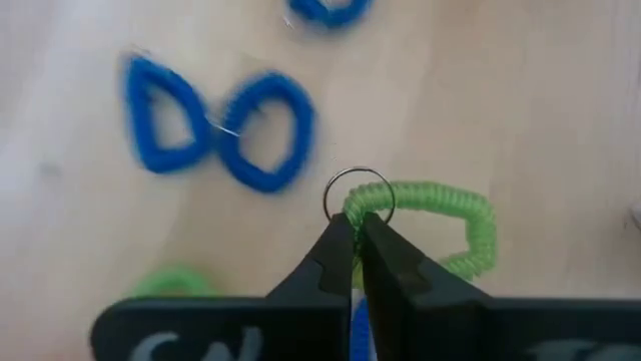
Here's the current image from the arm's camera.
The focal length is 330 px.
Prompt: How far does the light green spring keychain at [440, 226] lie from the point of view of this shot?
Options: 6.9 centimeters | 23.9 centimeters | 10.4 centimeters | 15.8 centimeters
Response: 15.8 centimeters

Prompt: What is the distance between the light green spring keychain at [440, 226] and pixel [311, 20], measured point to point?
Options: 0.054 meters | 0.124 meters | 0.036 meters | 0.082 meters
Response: 0.124 meters

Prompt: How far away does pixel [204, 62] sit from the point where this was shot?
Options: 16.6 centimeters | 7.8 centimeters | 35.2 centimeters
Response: 16.6 centimeters

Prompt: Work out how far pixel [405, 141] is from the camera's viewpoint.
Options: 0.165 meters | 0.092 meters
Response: 0.165 meters

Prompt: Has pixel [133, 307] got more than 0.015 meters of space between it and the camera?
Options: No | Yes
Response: Yes

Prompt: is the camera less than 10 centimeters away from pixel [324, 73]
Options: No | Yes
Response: No

